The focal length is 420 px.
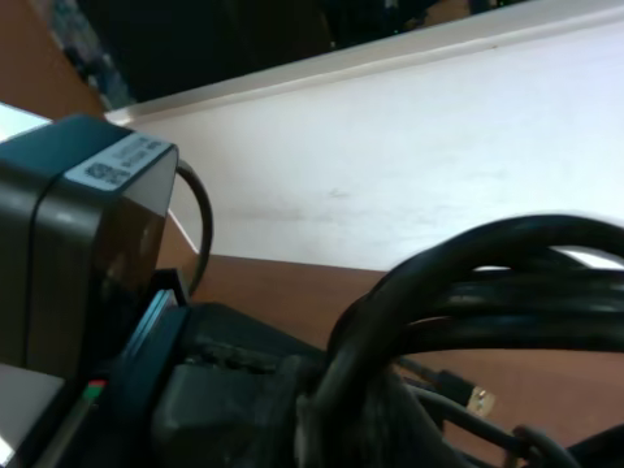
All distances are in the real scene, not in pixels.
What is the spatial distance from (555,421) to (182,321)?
1.623ft

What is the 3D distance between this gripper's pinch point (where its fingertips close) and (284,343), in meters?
0.037

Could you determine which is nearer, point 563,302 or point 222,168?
point 563,302

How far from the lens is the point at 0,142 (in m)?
0.075

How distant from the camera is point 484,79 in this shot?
486 millimetres

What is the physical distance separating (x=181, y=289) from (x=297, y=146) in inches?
22.67

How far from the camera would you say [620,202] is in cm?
48.7

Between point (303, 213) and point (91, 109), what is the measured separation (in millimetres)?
516

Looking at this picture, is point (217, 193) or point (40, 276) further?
point (217, 193)

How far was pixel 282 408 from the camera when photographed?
71mm

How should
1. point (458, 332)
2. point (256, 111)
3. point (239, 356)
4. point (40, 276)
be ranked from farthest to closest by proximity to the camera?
point (256, 111) → point (239, 356) → point (458, 332) → point (40, 276)

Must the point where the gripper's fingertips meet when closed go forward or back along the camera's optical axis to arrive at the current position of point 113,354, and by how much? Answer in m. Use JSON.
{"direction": "forward", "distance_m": 0.026}

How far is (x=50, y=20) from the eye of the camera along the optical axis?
34.12 inches

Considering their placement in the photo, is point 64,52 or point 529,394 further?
point 64,52

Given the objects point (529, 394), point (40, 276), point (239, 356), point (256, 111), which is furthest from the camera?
point (256, 111)

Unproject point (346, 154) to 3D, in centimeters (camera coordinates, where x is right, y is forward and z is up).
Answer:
(5.6, 66.7, 12.7)

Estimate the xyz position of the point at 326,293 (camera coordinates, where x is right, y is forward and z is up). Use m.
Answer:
(0.030, 0.802, -0.112)

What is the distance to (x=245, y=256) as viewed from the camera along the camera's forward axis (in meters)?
1.026

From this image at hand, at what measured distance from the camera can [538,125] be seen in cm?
48.4

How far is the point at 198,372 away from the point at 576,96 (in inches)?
19.55

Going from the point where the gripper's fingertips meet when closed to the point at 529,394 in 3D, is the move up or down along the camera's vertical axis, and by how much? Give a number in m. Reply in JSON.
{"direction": "down", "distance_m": 0.161}

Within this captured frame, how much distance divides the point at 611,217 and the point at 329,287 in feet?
1.562

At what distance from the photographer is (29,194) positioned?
67mm

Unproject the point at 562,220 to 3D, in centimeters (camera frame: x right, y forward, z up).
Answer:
(5.8, 9.5, 0.3)

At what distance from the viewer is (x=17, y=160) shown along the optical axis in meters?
0.071

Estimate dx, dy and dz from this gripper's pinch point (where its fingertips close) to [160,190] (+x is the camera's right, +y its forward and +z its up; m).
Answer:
(-0.040, 0.005, 0.045)

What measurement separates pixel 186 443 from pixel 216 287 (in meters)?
0.883
